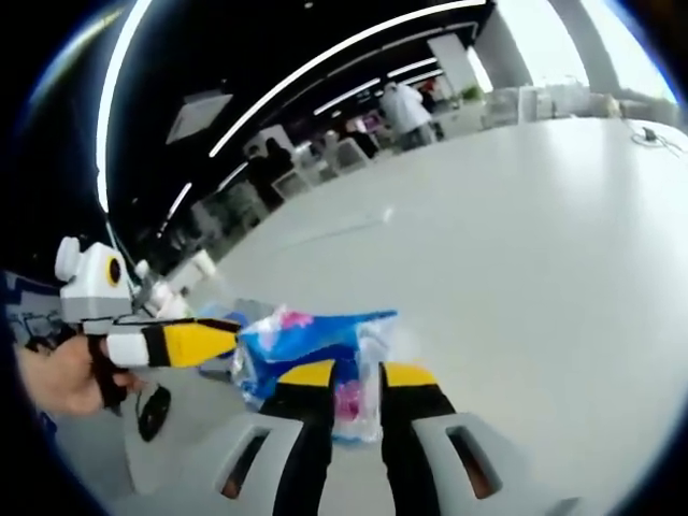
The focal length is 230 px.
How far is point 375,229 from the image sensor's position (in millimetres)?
339

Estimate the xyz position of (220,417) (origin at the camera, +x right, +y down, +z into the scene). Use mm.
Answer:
(-132, 154, 157)

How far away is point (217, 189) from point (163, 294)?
15.665ft

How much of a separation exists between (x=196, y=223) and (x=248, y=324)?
4.990m

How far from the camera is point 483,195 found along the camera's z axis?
27.4 cm

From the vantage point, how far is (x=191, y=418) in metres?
0.164

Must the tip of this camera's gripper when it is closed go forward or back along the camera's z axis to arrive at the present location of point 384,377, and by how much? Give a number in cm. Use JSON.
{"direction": "back", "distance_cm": 4.0}

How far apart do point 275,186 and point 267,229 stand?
228.4 cm

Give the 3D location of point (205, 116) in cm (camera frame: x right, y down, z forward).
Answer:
(-219.3, -214.8, 230.2)

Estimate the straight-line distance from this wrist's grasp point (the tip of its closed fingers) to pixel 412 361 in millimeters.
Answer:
33

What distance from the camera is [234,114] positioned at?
3.110 m

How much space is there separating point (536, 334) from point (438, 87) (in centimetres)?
530.7

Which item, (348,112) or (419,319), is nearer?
(419,319)

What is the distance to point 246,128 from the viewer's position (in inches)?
147.54

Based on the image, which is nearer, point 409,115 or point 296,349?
point 296,349

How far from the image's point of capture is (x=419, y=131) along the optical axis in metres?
2.238

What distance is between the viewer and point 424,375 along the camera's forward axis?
0.087m

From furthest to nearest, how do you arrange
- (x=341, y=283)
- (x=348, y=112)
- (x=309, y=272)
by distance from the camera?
1. (x=348, y=112)
2. (x=309, y=272)
3. (x=341, y=283)

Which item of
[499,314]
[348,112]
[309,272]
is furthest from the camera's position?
[348,112]

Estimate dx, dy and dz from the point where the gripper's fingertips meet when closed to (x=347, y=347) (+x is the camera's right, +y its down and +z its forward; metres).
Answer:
(-0.016, -0.001, 0.009)

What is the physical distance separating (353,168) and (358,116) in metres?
1.112

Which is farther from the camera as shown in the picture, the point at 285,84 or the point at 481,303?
the point at 285,84

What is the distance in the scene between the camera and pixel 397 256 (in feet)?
0.833

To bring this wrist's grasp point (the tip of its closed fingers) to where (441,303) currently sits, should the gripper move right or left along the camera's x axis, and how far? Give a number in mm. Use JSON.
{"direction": "right", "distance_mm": 58}

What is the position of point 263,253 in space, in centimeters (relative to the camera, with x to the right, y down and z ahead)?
(-22.7, -2.2, 53.8)

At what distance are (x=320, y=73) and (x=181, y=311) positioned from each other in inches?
193.38

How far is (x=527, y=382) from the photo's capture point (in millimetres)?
87
